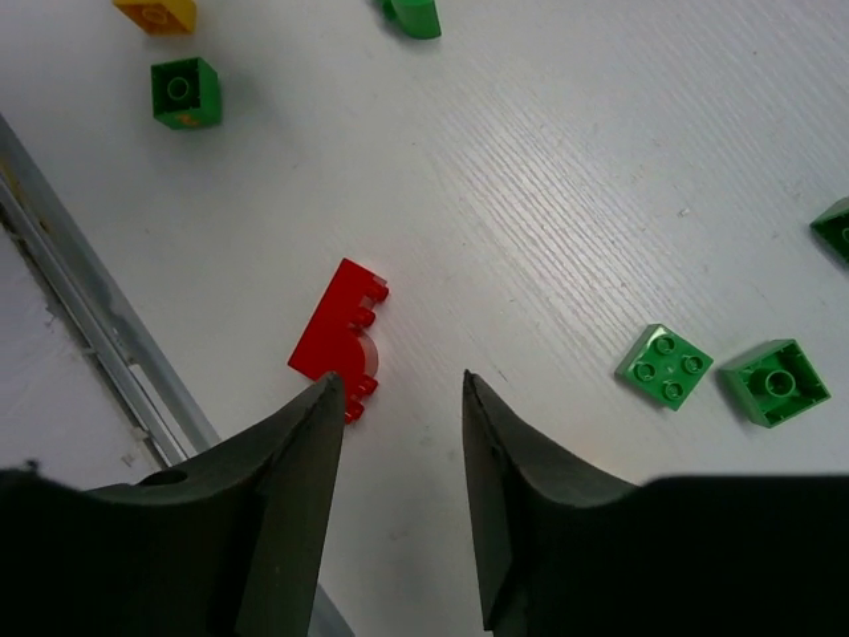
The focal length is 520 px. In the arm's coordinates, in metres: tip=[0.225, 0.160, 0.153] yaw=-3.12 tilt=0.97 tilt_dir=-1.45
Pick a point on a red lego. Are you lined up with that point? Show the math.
Red lego: pixel (334, 344)
Going straight down, the gripper lands at: (449, 374)
Gap right in the image ≈ -0.057 m
Gap up in the image ≈ 0.015 m
Image right, in the arm's axes = (cos(yaw), sin(yaw)) = (cos(-3.12), sin(-3.12)) = (-1.000, -0.022)
Image up, in the arm's axes = (-sin(yaw), cos(yaw)) = (0.022, -1.000)
Move = gap right · image right + gap up · image up = -0.057 · (-1.000, -0.022) + 0.015 · (0.022, -1.000) = (0.057, -0.014) m
Target = tip + move = (0.225, 0.160) + (0.057, -0.014) = (0.282, 0.146) m
Length of the move = √(0.057² + (-0.014)²) = 0.059 m
Lined up (within 0.02 m)? 0.059 ≥ 0.02, so no
